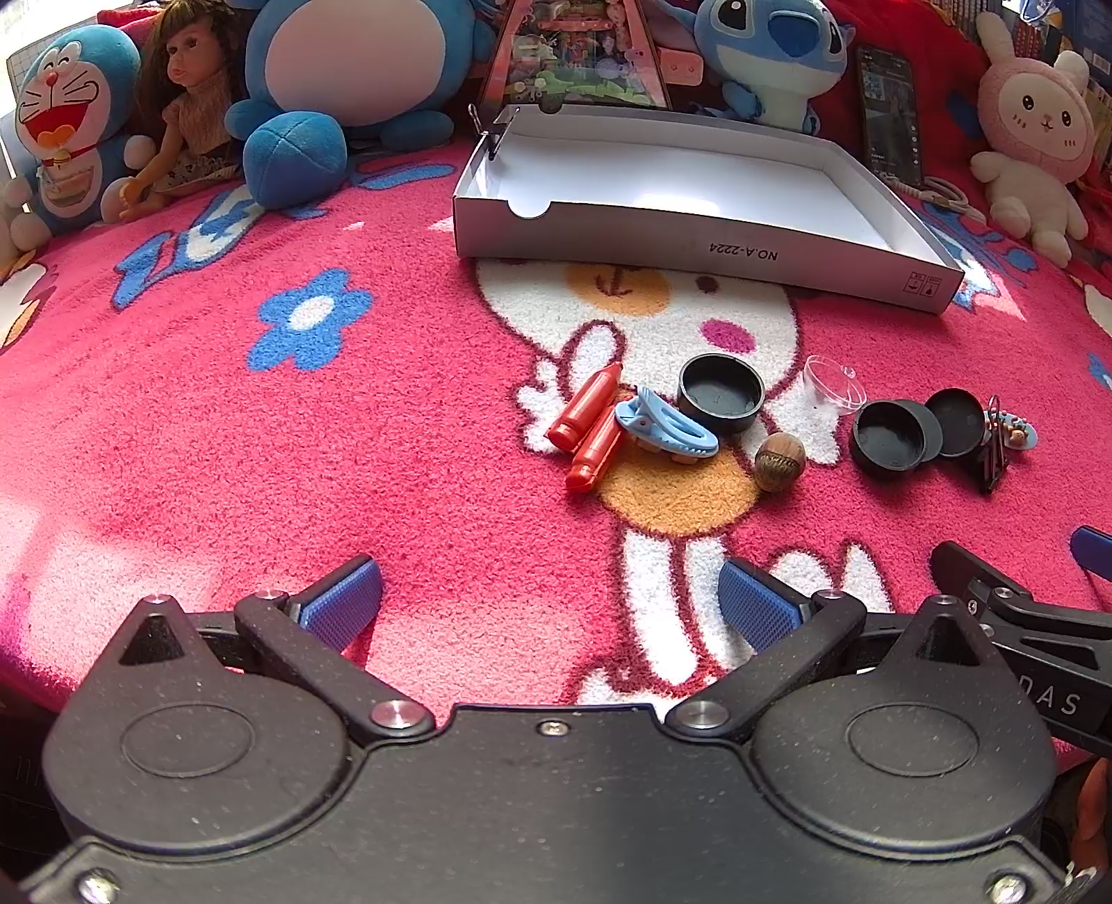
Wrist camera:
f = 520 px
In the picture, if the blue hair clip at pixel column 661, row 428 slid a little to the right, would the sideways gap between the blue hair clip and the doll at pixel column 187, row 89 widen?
yes

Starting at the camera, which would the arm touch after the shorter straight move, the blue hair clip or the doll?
the blue hair clip

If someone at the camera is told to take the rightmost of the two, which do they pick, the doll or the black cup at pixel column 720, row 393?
the black cup

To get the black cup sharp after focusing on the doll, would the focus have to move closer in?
yes

